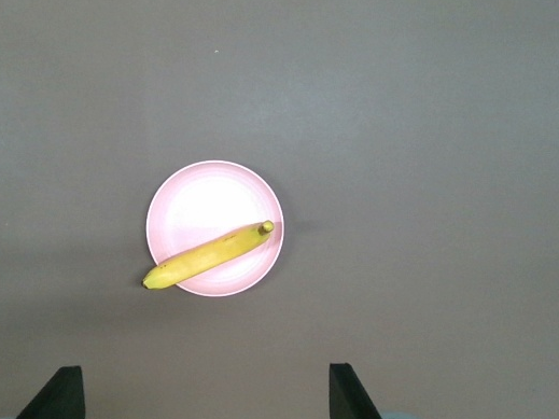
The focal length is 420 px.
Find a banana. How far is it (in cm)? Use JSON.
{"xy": [225, 248], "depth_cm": 57.3}
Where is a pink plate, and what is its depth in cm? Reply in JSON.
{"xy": [206, 199], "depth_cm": 60.3}
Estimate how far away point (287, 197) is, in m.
0.614
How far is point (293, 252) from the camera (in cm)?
62.4
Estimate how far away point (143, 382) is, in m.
0.641
